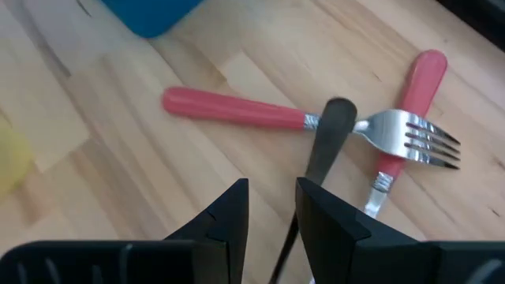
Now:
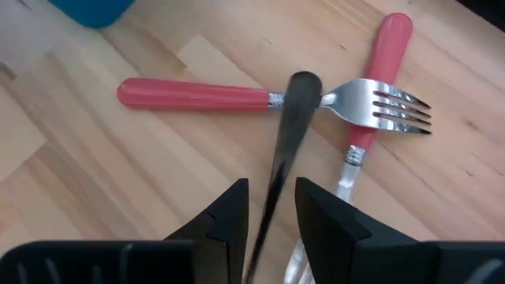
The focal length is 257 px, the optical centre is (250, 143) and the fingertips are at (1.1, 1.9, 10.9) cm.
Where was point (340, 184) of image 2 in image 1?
[366, 208]
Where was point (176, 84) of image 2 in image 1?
[216, 96]
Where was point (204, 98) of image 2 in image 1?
[243, 112]
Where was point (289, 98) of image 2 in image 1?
[323, 121]
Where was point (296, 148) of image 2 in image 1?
[327, 169]
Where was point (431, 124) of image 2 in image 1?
[459, 159]
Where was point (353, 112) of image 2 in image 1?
[384, 140]
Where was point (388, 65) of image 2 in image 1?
[421, 98]
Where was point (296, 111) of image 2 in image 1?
[329, 134]
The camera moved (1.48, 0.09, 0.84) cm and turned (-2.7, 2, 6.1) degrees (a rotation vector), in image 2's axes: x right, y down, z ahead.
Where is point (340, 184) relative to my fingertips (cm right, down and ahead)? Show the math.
Same point in image 1: (366, 208)
Lens distortion: small
Corrected for the turn = (366, 208) rotated by (2.7, -2, -6.1) degrees = (360, 183)
Parallax in x = 360 − 340 = 20 px
Pixels from centre = 360 − 250 = 110 px
Depth = (focal length × move right − pixels from centre × move ahead) ÷ parallax = (257 × 1.48 − 110 × 0.84) ÷ 20 = (380.36 − 92.4) ÷ 20 = 287.96 ÷ 20 = 14.4 cm
Right of the camera = (x − centre x) × depth ÷ focal length = (340 − 250) × 14.4 ÷ 257 = 5.0 cm
Down from the camera = (y − centre y) × depth ÷ focal length = (184 − 143) × 14.4 ÷ 257 = 2.3 cm
Offset = (right, down, depth) − fingertips = (5.0, 2.3, 14.4) − (1.1, 1.9, 10.9) = (3.9, 0.4, 3.5) cm
Would the fingertips close on that exact spot? no
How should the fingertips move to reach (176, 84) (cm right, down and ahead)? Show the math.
Same point in image 1: (216, 96)
Lens distortion: small
Corrected for the turn = (216, 96) rotated by (2.7, -2, -6.1) degrees = (201, 88)
Parallax in x = 201 − 176 = 25 px
Pixels from centre = 201 − 250 = -49 px
Depth = (focal length × move right − pixels from centre × move ahead) ÷ parallax = (257 × 1.48 − (-49) × 0.84) ÷ 25 = (380.36 − (-41.16)) ÷ 25 = 421.52 ÷ 25 = 16.9 cm
Right of the camera = (x − centre x) × depth ÷ focal length = (176 − 250) × 16.9 ÷ 257 = -4.9 cm
Down from the camera = (y − centre y) × depth ÷ focal length = (84 − 143) × 16.9 ÷ 257 = -3.9 cm
Offset = (right, down, depth) − fingertips = (-4.9, -3.9, 16.9) − (1.1, 1.9, 10.9) = (-6.0, -5.8, 6.0) cm
Would the fingertips close on that exact spot? no
